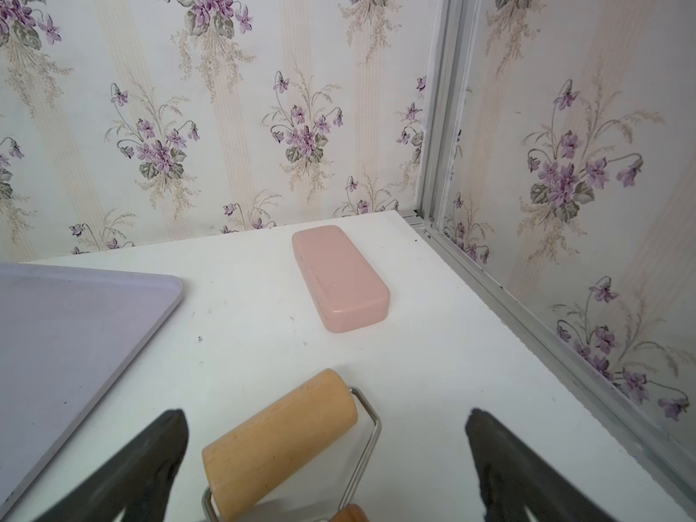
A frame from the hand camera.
Which is nearer the fingertip pads, the rolling pin at pixel <272, 444> or the purple tray at pixel <19, 339>?
rolling pin
